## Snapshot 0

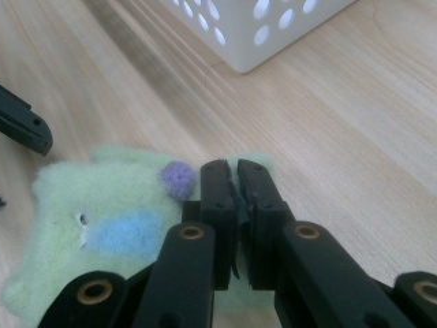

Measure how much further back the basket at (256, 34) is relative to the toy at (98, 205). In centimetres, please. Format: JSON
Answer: {"value_cm": 4.9}
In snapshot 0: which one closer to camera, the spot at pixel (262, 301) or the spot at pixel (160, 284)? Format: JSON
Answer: {"value": "spot at pixel (160, 284)"}
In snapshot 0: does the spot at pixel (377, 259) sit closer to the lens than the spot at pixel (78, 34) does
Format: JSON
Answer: {"value": true}
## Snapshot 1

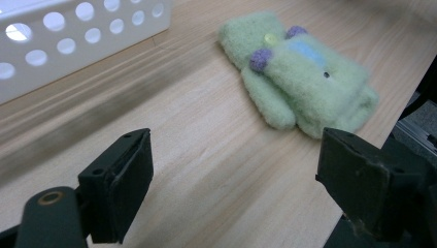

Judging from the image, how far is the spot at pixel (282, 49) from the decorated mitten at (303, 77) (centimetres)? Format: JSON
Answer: {"value_cm": 2.6}
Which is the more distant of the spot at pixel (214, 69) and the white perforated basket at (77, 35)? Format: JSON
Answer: {"value": "spot at pixel (214, 69)"}
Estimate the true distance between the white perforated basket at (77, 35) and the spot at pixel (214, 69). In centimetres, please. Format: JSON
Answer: {"value_cm": 8.3}
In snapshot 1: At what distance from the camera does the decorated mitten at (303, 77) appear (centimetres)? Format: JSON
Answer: {"value_cm": 13.4}
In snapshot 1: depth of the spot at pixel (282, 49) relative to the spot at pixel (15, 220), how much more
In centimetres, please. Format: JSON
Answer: {"value_cm": 5.5}
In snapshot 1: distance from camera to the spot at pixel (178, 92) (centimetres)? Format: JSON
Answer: {"value_cm": 14.4}
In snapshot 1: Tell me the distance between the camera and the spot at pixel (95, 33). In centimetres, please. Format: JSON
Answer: {"value_cm": 12.3}
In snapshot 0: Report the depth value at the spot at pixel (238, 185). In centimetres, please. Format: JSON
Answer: {"value_cm": 9.9}
